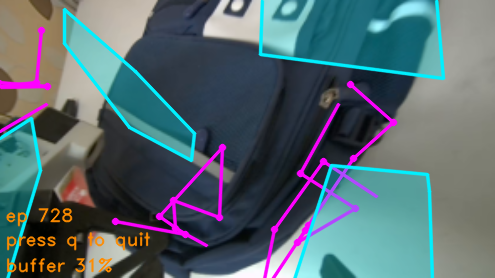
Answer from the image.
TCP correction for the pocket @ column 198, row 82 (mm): left by 39, up by 59
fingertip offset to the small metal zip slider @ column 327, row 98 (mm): right by 73, up by 51, forward by 103
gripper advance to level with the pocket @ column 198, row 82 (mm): 135
